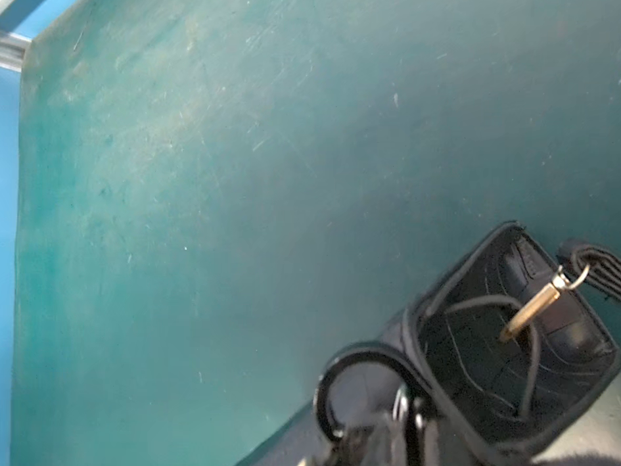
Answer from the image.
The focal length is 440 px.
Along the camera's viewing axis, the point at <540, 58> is 21 centimeters out.
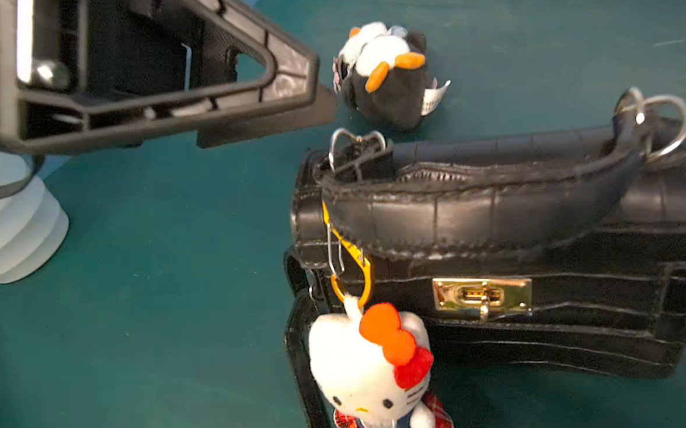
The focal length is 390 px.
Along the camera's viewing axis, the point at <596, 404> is 21 centimeters out.
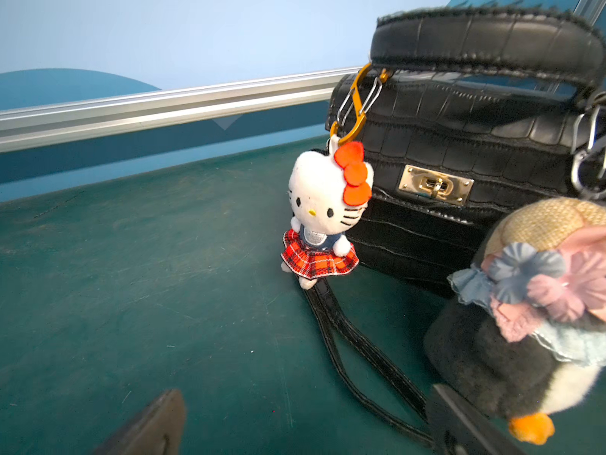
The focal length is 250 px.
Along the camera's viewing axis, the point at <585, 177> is 13 centimeters out.
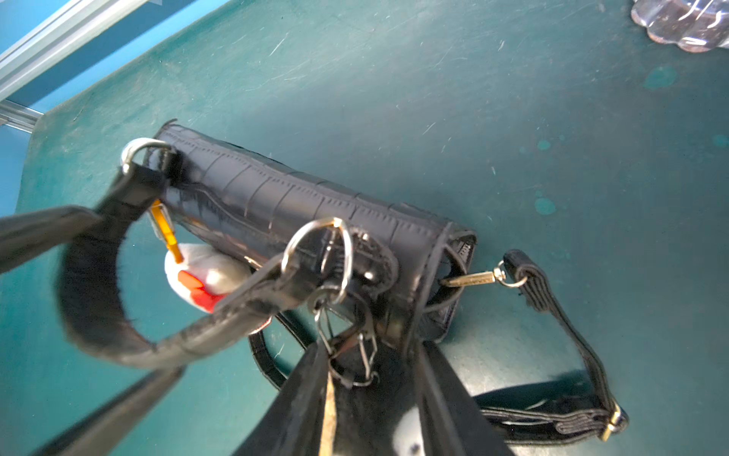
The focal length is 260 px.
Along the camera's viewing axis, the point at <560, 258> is 19 centimeters out.
